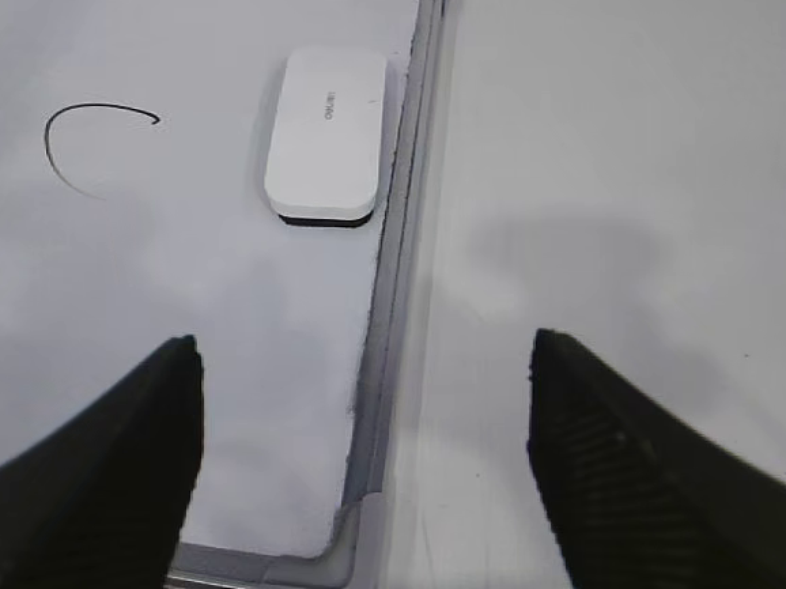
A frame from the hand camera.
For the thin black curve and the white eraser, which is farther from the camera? thin black curve
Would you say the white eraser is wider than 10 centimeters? No
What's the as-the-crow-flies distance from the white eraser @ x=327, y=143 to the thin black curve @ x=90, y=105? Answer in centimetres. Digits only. 17.2
